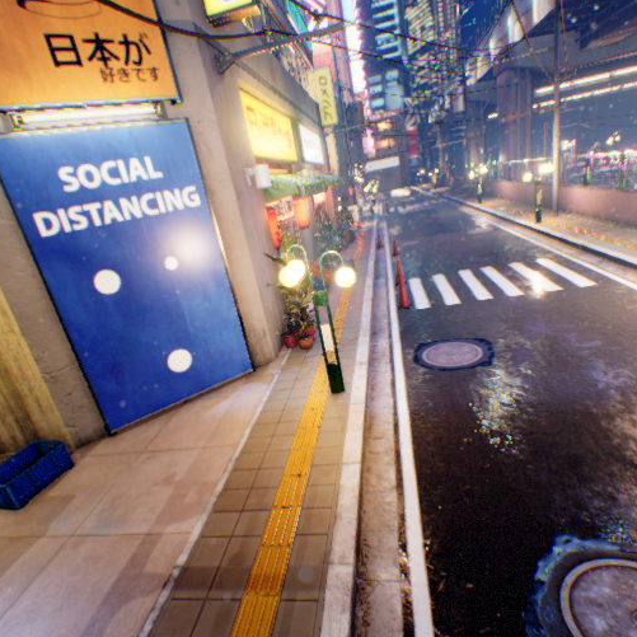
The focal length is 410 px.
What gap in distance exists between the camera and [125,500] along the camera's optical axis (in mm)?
4864

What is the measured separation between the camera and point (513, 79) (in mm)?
28857

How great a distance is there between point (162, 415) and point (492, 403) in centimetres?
531

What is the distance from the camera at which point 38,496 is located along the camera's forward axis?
5270mm

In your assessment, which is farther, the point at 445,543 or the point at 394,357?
the point at 394,357

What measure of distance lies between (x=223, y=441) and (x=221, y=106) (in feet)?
18.7

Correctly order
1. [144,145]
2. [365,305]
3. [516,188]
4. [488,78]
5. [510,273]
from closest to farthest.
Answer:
[144,145] < [365,305] < [510,273] < [516,188] < [488,78]

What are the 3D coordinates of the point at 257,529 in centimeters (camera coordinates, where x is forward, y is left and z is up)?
(403, 63, -217)

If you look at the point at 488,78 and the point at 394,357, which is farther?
the point at 488,78

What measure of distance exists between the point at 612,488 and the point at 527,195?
21.9 m

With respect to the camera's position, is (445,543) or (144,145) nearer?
(445,543)

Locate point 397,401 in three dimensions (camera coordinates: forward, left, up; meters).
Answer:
(6.31, -1.23, -1.31)

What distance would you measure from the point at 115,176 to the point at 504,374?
21.7ft

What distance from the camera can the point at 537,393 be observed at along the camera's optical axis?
19.1ft

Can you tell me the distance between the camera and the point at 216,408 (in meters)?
6.73

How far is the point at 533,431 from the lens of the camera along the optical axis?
16.5 feet

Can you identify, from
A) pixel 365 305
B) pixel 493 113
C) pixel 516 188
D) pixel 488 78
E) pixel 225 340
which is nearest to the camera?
pixel 225 340

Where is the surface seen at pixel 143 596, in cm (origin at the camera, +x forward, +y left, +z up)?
(351, 159, -252)

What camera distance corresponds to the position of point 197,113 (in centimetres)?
680

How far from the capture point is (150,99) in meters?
6.17

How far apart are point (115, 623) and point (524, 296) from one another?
31.8 feet

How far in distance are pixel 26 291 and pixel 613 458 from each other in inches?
302

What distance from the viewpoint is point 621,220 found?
45.3ft
